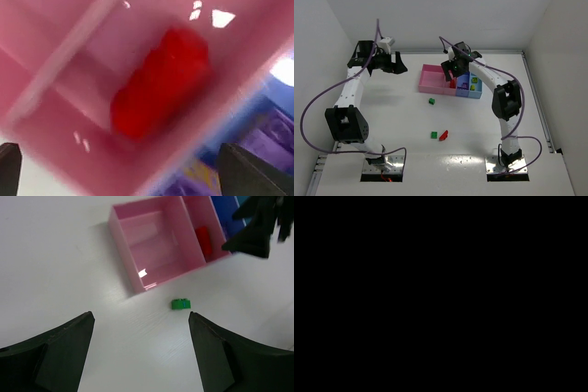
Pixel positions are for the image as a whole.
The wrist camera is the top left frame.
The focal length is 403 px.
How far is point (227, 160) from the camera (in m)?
0.134
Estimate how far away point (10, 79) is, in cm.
23.6
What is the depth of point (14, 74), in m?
0.243
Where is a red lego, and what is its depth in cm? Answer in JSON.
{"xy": [159, 80], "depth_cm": 21.3}
